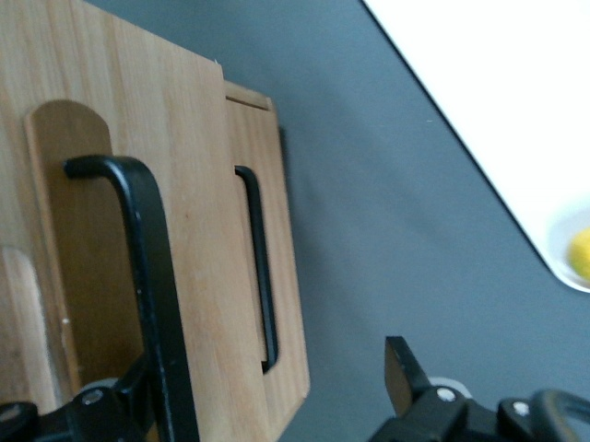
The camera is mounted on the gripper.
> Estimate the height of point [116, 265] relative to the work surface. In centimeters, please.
It's 26.6 cm up.
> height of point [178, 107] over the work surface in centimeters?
It's 21.4 cm up.
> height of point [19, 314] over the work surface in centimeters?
It's 29.7 cm up.
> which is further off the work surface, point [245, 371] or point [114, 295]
Point [114, 295] is higher.
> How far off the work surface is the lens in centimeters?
It's 36.2 cm up.
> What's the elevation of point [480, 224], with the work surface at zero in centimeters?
It's 0.0 cm up.
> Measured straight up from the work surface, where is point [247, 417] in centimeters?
Its height is 20.0 cm.
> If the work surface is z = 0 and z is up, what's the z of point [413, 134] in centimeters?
Its height is 0.0 cm.
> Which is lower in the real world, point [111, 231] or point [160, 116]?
It's point [160, 116].
